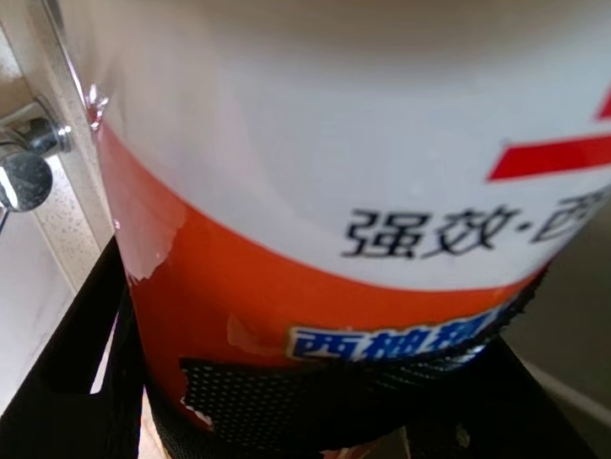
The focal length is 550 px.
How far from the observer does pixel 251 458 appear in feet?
0.298

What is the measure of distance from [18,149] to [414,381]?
0.383m

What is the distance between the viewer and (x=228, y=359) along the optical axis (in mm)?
73

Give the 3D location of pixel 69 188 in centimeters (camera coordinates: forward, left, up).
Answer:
(52.1, 23.6, 4.2)

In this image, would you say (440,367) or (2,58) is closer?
(440,367)

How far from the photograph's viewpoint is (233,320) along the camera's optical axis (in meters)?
0.067

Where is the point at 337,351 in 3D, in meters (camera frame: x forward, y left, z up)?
(0.070, -0.004, -0.015)

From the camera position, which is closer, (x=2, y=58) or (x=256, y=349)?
(x=256, y=349)

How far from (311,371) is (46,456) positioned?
0.126 ft

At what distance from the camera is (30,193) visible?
37.7cm

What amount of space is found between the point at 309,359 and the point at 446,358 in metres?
0.019

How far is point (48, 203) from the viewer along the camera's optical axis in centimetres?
51.3

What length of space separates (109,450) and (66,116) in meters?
0.386

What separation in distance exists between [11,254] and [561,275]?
0.487 metres

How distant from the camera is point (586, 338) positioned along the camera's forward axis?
0.445 meters

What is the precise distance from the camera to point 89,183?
18.29 inches

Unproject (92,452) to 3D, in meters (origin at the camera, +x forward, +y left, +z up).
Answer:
(0.071, 0.030, -0.031)

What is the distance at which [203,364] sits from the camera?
75 millimetres

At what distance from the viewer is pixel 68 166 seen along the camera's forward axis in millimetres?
486
